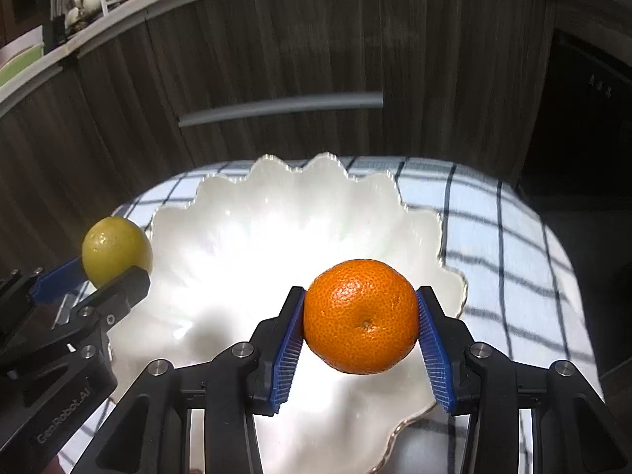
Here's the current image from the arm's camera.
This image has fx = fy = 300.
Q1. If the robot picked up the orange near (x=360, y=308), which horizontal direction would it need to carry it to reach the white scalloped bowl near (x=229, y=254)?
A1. left

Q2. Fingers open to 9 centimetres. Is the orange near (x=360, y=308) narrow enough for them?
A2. yes

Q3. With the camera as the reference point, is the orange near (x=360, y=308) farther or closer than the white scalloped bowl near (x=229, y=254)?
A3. closer

